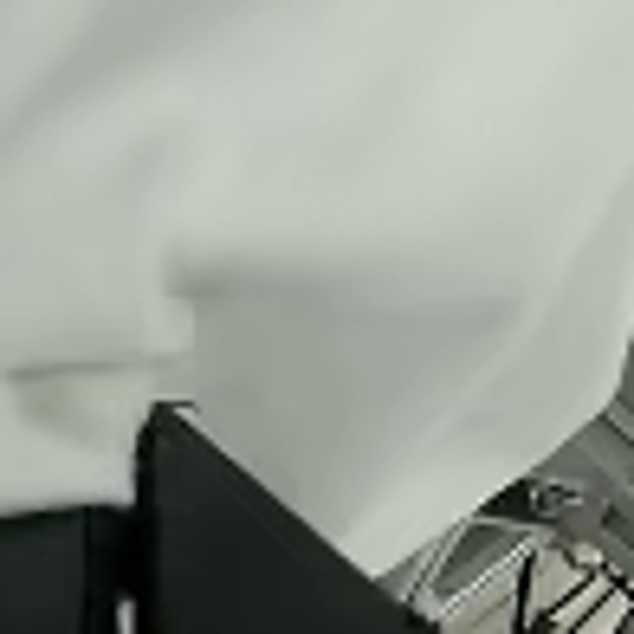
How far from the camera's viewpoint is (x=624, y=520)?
1.151ft

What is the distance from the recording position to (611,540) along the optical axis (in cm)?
35.3

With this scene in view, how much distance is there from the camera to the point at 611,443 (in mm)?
353

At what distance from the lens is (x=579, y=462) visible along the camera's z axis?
35.1cm
